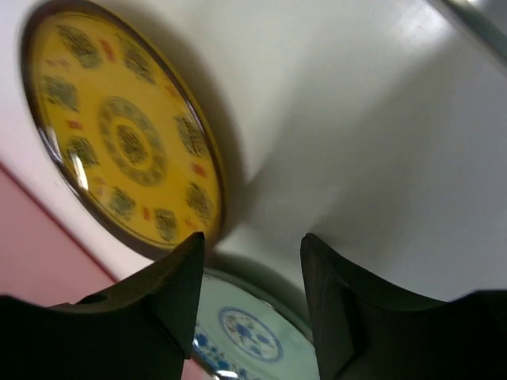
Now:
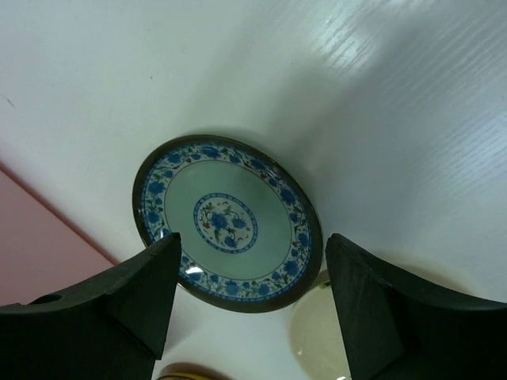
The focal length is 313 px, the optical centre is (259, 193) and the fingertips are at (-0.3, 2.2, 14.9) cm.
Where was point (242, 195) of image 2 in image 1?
[264, 320]
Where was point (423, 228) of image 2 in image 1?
out of view
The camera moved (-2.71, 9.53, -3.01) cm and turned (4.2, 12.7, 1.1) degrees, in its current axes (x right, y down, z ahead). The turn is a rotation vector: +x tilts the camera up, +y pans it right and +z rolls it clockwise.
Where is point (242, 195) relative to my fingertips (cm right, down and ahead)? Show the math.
Match in image 1: (264, 320)
Lens distortion: small
With the camera's turn undone = (264, 320) rotated by (-4.2, -12.7, -1.1) degrees = (195, 351)
Shift in y = 351 - 195 = 156 px
Pixels from centre = 351 - 193 = 158 px
Depth = (focal length · move down - pixels from centre · move ahead) / shift = (313 · 9.53 - 158 · (-3.01)) / 156 = (2982.89 - (-475.58)) / 156 = 3458.47 / 156 = 22.2 cm
Right of the camera = (x - centre x) · depth / focal length = (242 - 259) · 22.2 / 313 = -1.2 cm
Down from the camera = (y - centre y) · depth / focal length = (195 - 193) · 22.2 / 313 = 0.1 cm
Offset = (right, down, depth) - fingertips = (-1.2, 0.1, 22.2) - (-0.3, 2.2, 14.9) = (-0.9, -2.1, 7.3) cm
Is that point where the fingertips would close? no
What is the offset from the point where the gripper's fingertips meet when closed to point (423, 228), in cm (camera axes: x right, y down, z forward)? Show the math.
Match in image 1: out of view, so can't triangulate
Estimated depth ≈ 19.1 cm
Right of the camera = (x - centre x) · depth / focal length = (423 - 259) · 19.1 / 313 = 10.0 cm
Down from the camera = (y - centre y) · depth / focal length = (228 - 193) · 19.1 / 313 = 2.1 cm
Offset = (right, down, depth) - fingertips = (10.0, 2.1, 19.1) - (-0.3, 2.2, 14.9) = (10.3, -0.1, 4.2) cm
Is that point where the fingertips would close? no
